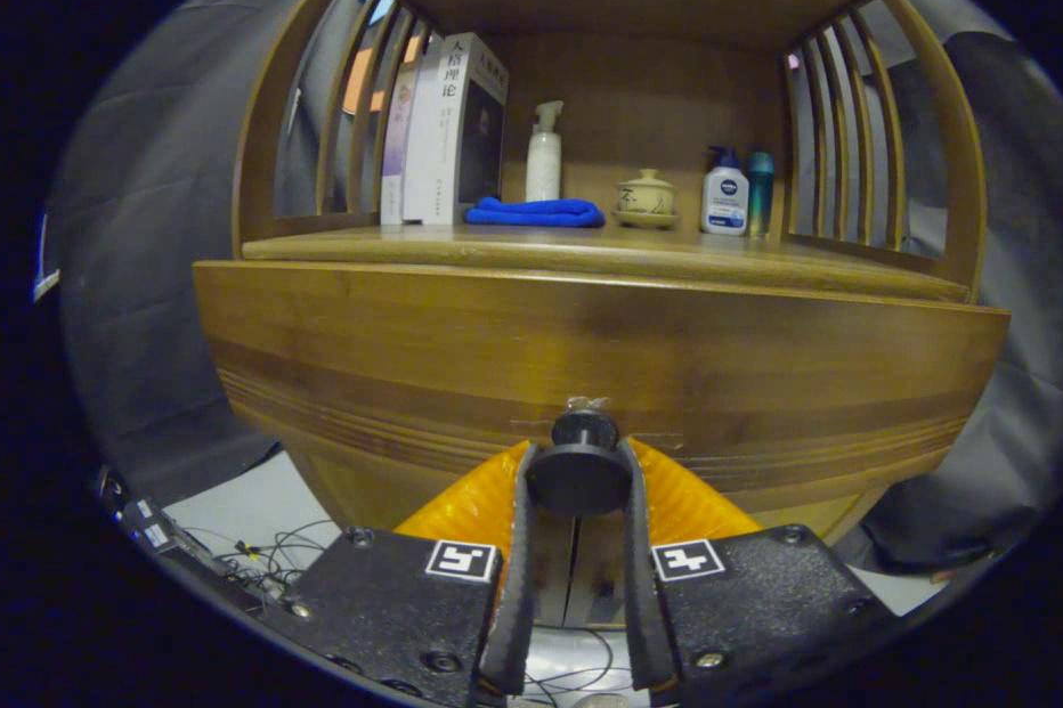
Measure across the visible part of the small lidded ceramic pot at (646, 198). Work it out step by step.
Physical size ≈ 7.0 cm
Opposite edges: (617, 196), (674, 200)
Apparent size = √((674 − 617)² + (200 − 196)²) = 57 px
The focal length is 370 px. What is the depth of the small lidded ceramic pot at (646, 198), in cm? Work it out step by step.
Depth = focal length × physical size ÷ apparent size = 370 × 7.0 ÷ 57 = 45.4 cm
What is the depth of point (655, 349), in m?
0.138
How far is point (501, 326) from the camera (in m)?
0.141
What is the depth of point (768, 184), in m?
0.454
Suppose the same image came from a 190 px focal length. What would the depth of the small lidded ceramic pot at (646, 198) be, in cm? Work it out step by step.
Depth = focal length × physical size ÷ apparent size = 190 × 7.0 ÷ 57 = 23.3 cm
